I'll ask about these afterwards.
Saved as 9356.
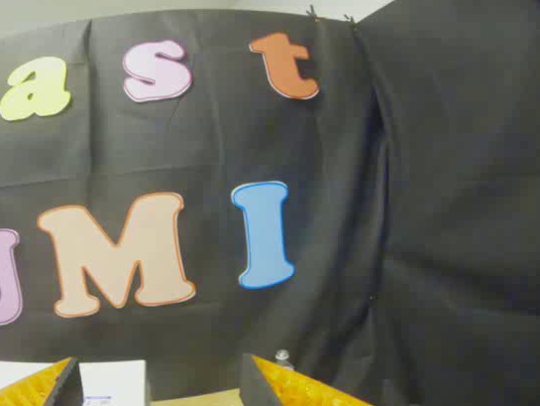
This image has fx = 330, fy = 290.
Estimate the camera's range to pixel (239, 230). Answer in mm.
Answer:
808
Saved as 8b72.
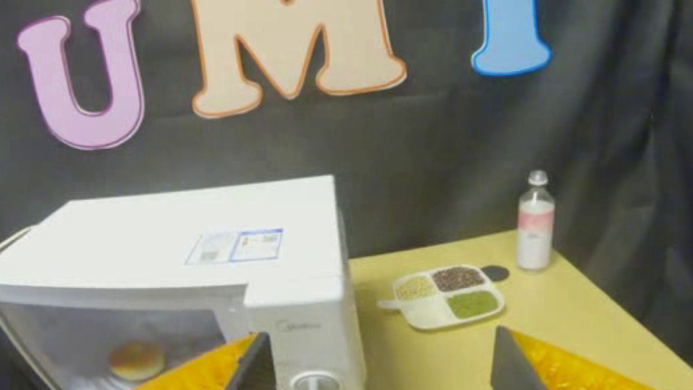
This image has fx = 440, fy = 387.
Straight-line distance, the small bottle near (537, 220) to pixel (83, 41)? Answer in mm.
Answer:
856
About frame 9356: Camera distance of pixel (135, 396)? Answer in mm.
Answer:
394
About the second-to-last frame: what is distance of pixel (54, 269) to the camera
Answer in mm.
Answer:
626
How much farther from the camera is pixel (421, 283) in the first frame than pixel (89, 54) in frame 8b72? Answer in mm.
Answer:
202
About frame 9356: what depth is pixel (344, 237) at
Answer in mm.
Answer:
913
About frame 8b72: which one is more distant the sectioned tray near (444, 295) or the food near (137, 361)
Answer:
sectioned tray
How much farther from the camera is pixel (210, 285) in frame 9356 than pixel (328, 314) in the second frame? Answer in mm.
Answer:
445
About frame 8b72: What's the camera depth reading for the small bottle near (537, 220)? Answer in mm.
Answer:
631
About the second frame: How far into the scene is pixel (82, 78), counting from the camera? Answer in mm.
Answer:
648
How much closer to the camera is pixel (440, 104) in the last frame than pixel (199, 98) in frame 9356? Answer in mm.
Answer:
111
